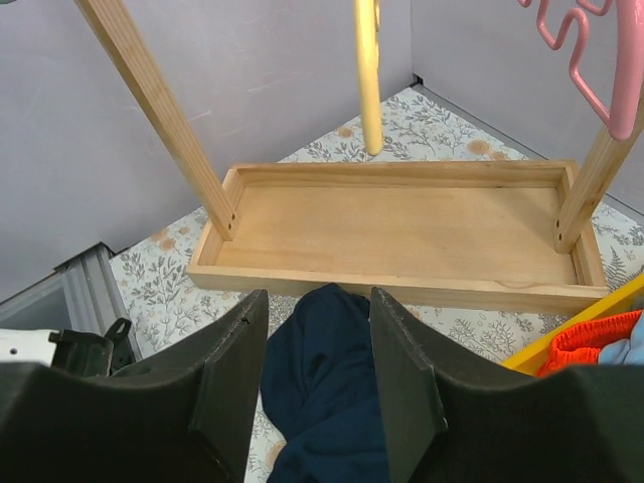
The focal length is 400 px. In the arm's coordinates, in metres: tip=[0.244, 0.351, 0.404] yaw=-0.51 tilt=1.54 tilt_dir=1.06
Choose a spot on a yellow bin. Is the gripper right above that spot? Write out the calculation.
Yellow bin: pixel (526, 361)
Going straight down, the gripper lands at: (384, 468)
Error right in the picture ≈ 0.168 m
Error up in the picture ≈ 0.091 m
Picture right, in the arm's axes = (cos(yaw), sin(yaw)) = (cos(-0.51), sin(-0.51)) = (0.873, -0.488)
Picture up, in the arm's axes = (-sin(yaw), cos(yaw)) = (0.488, 0.873)
Move = error right × picture right + error up × picture up = 0.168 × (0.873, -0.488) + 0.091 × (0.488, 0.873) = (0.191, -0.003) m
New position = tip + move = (0.244, 0.351) + (0.191, -0.003) = (0.435, 0.348) m
Distance to move = √(0.191² + (-0.003)²) = 0.191 m
Lined up (within 0.02 m)? 0.191 ≥ 0.02, so no
